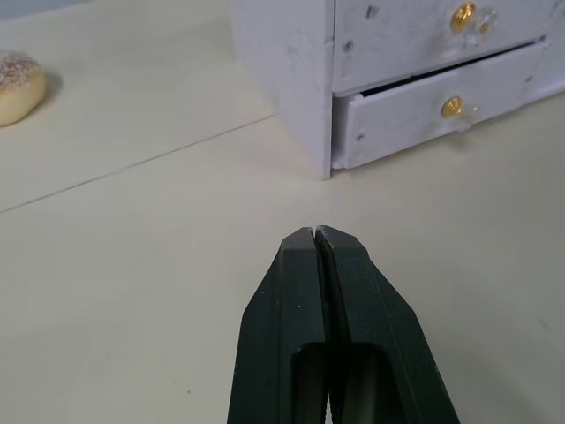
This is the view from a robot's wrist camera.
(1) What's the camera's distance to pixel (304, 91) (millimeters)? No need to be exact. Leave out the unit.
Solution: 211
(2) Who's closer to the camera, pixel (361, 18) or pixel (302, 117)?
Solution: pixel (361, 18)
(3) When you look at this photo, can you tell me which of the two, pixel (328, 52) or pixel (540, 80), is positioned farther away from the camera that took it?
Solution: pixel (540, 80)
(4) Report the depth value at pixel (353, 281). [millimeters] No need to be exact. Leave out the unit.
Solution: 68
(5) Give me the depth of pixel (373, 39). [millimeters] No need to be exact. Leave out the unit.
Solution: 167
